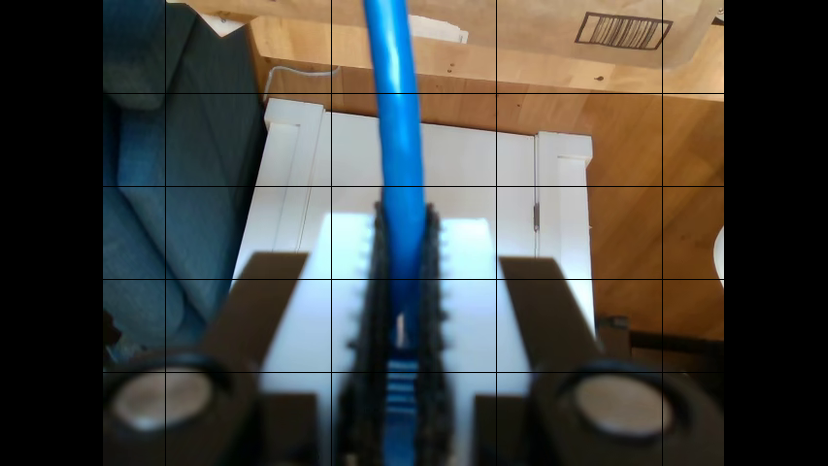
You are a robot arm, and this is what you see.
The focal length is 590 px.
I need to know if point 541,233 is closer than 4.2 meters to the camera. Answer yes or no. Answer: yes
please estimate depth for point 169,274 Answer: 1.44 meters
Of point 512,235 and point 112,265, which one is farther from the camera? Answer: point 512,235
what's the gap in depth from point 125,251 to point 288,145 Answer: 0.83 meters
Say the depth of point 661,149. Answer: 2.11 meters
